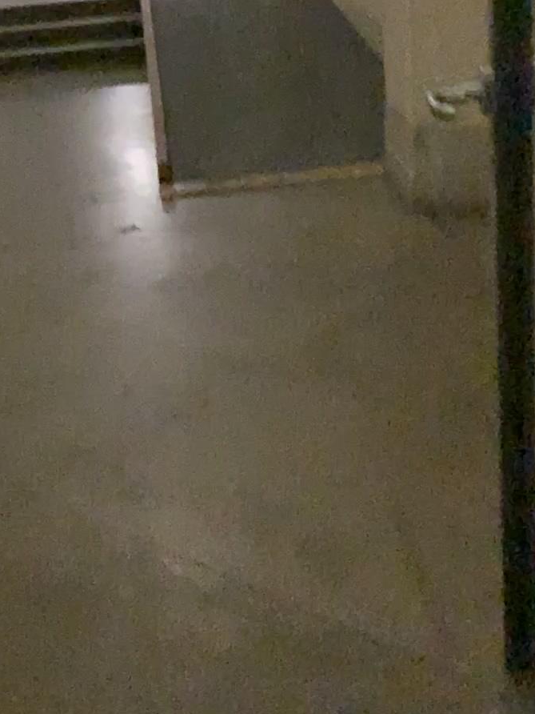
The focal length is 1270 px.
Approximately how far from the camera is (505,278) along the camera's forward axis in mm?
1990

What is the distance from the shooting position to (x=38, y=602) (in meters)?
2.57

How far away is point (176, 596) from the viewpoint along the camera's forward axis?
2.56 meters

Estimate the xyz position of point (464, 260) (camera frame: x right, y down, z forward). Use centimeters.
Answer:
(65, -32, 431)

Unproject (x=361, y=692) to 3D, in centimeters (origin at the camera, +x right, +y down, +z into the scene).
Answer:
(16, 57, 227)

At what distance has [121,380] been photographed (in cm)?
354

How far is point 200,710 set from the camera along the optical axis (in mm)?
2239

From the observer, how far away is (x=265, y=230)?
4.69m

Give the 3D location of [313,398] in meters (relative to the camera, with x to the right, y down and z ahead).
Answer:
(0.12, 0.10, 3.37)

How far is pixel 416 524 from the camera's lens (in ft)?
9.12

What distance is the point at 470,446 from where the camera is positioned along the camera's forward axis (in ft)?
10.2

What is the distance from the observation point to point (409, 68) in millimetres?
4794
